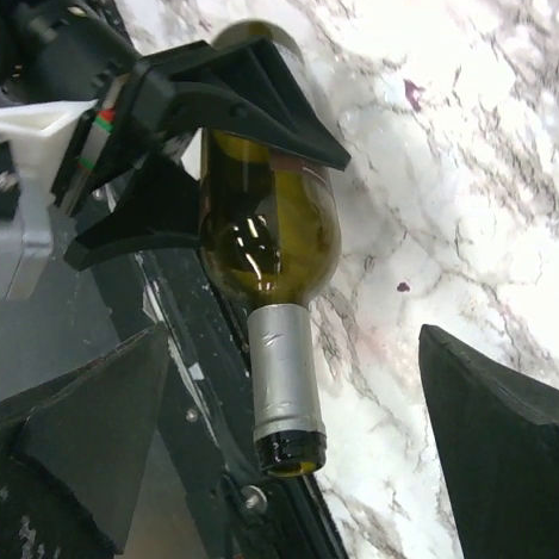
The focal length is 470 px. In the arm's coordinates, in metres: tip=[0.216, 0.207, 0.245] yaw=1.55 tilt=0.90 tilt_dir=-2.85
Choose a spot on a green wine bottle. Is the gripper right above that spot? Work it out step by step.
Green wine bottle: pixel (271, 231)
Spot straight below the gripper: (410, 292)
Gap right in the image ≈ -0.035 m
Gap up in the image ≈ 0.038 m
Image right, in the arm's axes = (cos(yaw), sin(yaw)) = (cos(1.55), sin(1.55)) = (0.021, 1.000)
Image up, in the arm's axes = (-sin(yaw), cos(yaw)) = (-1.000, 0.021)
Move = gap right · image right + gap up · image up = -0.035 · (0.021, 1.000) + 0.038 · (-1.000, 0.021) = (-0.039, -0.034) m
Target = tip + move = (0.216, 0.207) + (-0.039, -0.034) = (0.177, 0.173) m
Length of the move = √((-0.039)² + (-0.034)²) = 0.052 m
Lined up (within 0.02 m)? 0.052 ≥ 0.02, so no
